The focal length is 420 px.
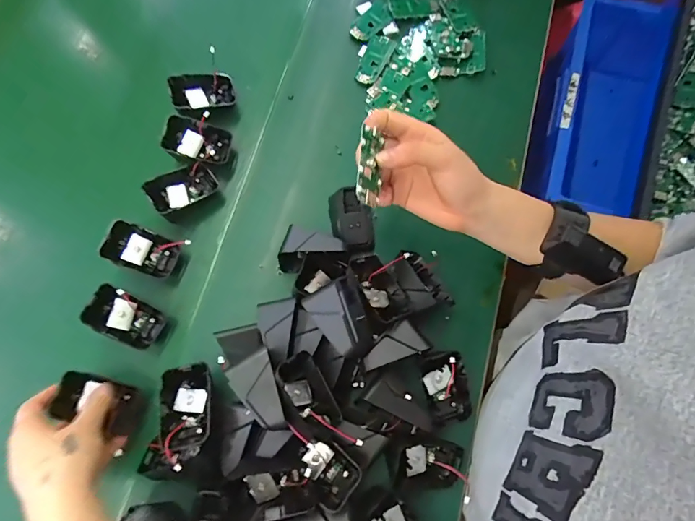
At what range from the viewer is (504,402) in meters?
0.364

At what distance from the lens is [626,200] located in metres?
1.027

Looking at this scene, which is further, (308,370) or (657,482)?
(308,370)

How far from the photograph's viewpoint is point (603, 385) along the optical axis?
240 millimetres

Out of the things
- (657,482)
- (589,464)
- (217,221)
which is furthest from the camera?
(217,221)

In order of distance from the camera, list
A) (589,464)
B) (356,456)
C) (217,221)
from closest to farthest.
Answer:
1. (589,464)
2. (356,456)
3. (217,221)

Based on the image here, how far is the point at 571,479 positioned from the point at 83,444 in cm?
33.7

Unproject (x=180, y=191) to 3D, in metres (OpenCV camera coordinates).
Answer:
(-0.180, -0.075, 0.452)

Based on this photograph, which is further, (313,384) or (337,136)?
(337,136)

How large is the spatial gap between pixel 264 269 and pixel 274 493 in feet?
0.680

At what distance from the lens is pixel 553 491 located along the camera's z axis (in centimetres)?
23.7

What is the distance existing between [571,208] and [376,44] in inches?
11.48

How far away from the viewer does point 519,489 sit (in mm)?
264

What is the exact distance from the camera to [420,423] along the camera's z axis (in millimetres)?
364

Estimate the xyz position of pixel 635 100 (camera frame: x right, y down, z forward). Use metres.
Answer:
(0.595, -0.332, 0.860)

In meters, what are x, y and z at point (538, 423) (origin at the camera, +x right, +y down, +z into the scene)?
(0.128, 0.109, 0.279)

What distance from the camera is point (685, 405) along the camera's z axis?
19.1 centimetres

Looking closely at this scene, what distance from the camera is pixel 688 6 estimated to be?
2.030ft

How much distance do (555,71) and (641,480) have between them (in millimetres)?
776

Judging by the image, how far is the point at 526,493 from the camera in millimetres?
255

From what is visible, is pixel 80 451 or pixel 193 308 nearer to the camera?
pixel 80 451

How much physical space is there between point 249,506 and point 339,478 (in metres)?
0.077

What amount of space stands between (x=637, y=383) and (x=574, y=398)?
4.8 cm
